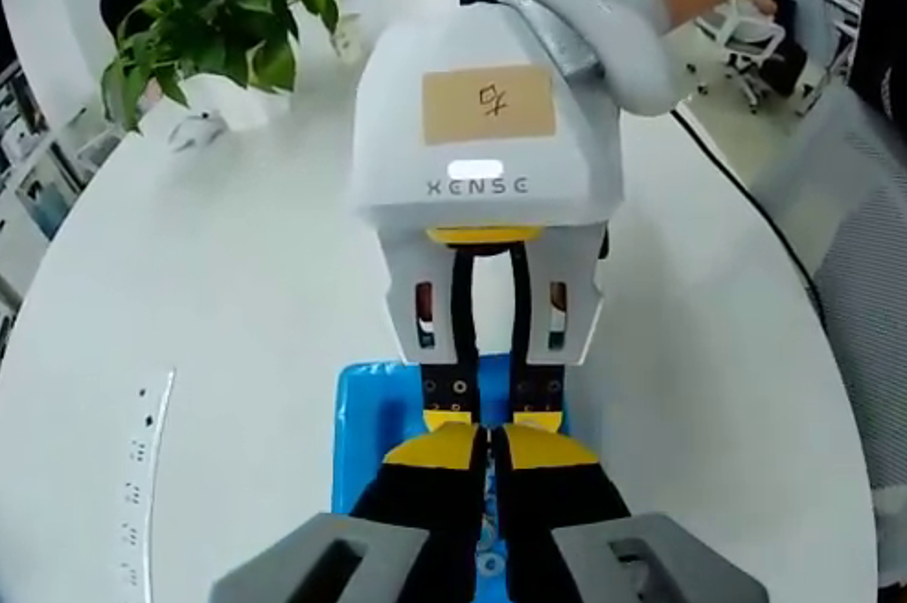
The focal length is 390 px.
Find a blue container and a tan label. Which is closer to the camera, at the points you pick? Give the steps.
Blue container: pixel (379, 396), depth ≈ 22.3 cm
Tan label: pixel (486, 102), depth ≈ 7.1 cm
Comparison: 7.1 < 22.3
Closer to the camera: tan label
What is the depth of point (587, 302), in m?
0.140
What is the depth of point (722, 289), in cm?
27.1
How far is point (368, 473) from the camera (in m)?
0.192
